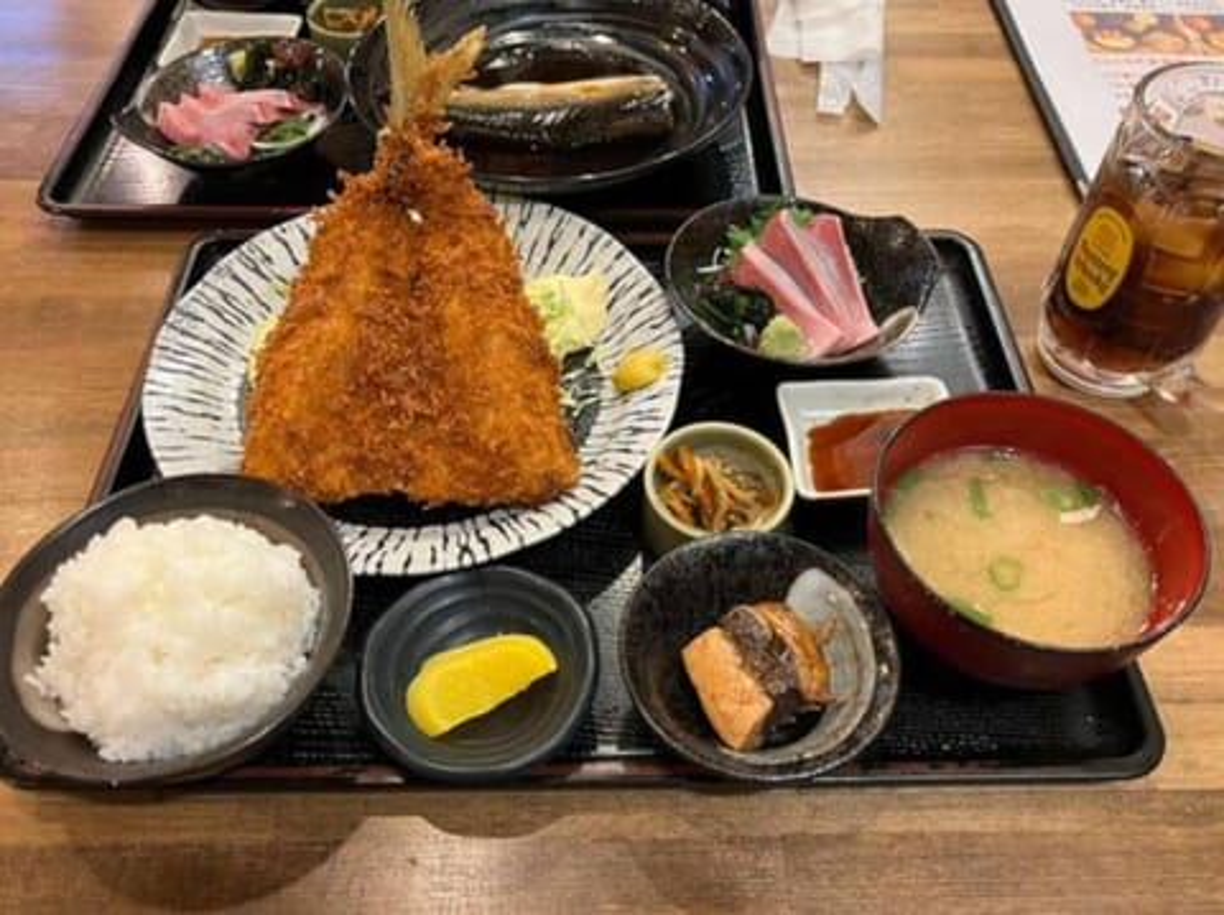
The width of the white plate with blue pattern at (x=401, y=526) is twenty-one centimetres.
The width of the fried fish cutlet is eleven centimetres.
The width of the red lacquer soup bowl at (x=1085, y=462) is twelve centimetres.
